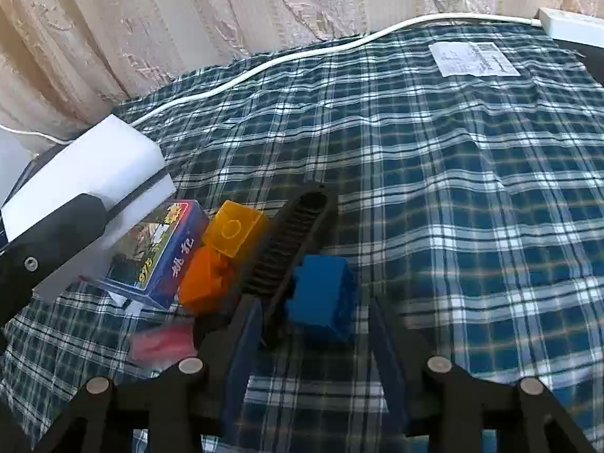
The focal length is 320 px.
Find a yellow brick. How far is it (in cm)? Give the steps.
Pixel: (236, 226)
Edge pixels: (216, 252), (251, 207)
Span in pixels = √((251 - 216)² + (252 - 207)²) = 57 px
Physical span ≈ 3.3 cm
Distance from the camera = focal length · physical span / span in pixels = 320 · 3.3 / 57 = 18.5 cm
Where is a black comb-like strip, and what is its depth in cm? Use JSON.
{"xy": [294, 241], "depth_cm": 15.8}
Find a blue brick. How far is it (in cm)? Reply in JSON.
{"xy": [323, 297], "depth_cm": 13.0}
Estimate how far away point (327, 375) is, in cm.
13.7
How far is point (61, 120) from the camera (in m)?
0.441
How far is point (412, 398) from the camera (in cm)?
6.1
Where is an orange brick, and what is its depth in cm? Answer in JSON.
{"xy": [207, 273], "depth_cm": 15.7}
